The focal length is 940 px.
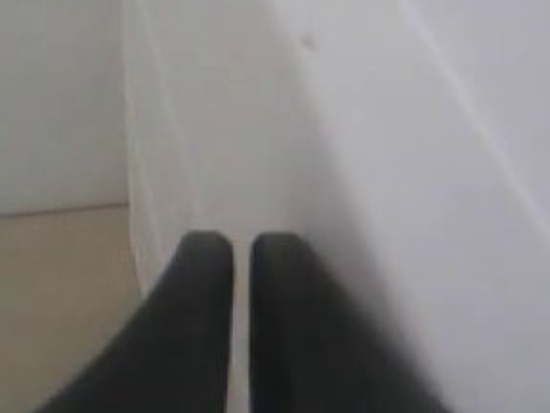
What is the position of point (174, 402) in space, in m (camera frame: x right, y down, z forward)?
(-0.008, 0.015, 0.077)

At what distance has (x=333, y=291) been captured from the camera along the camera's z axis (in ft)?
0.330

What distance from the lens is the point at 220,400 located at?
78mm

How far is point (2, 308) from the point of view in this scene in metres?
0.369

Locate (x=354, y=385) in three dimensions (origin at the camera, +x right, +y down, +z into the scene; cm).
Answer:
(0.7, 1.5, 8.2)

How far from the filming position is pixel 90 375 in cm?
8.2

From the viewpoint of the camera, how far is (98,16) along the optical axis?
32.7 centimetres

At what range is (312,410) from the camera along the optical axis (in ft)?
0.255

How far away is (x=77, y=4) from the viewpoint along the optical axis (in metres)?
0.322

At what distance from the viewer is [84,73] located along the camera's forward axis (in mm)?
346

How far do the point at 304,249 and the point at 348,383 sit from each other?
0.031 m

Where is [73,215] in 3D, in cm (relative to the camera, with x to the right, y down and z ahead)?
(-8.6, 0.3, 40.1)

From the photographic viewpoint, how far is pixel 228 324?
92 mm

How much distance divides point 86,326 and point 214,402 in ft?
0.979
